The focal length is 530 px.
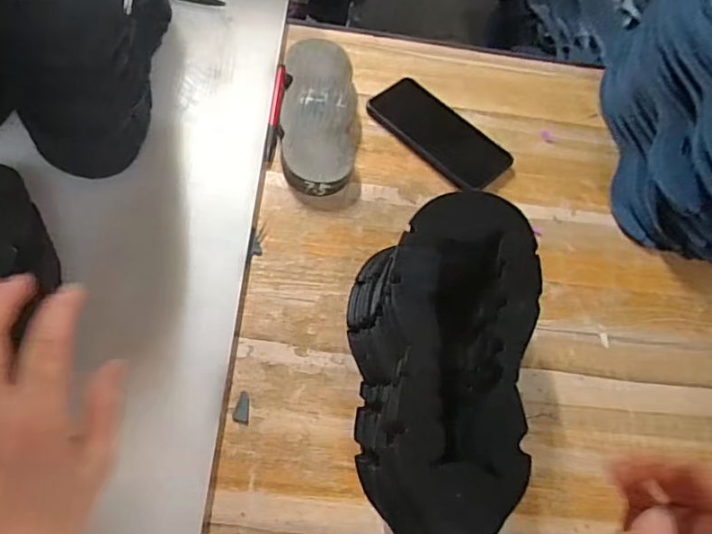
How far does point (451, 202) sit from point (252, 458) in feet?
0.840

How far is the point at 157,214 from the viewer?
483 millimetres

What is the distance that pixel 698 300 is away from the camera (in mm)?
591

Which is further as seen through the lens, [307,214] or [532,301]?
[307,214]

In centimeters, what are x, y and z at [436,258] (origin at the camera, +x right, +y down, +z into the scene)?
(5.8, -0.4, 41.5)

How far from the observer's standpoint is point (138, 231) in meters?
0.468

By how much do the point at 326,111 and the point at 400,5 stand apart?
155.4 cm

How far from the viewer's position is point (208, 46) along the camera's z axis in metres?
0.603

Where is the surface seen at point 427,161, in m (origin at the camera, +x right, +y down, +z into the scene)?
(0.073, -0.110, 0.607)

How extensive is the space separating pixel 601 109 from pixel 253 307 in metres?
0.516

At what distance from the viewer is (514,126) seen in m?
0.657

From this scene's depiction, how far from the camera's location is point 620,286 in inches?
22.21

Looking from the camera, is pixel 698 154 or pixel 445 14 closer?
pixel 698 154

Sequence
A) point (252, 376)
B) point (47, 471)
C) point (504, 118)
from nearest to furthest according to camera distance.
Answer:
point (47, 471), point (252, 376), point (504, 118)

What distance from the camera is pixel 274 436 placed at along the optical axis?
1.337 ft

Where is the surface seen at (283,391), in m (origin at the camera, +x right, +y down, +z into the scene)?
(-0.062, 0.106, 0.432)

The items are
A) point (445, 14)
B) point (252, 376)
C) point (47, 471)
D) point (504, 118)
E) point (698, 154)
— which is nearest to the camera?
point (47, 471)

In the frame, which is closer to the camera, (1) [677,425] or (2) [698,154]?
(1) [677,425]

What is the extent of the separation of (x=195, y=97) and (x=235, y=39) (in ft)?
0.329

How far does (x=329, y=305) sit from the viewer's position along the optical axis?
48.6 centimetres

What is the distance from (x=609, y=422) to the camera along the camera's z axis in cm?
48.2

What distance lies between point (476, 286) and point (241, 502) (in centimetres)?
24.1

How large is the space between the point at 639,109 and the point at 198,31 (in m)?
0.499
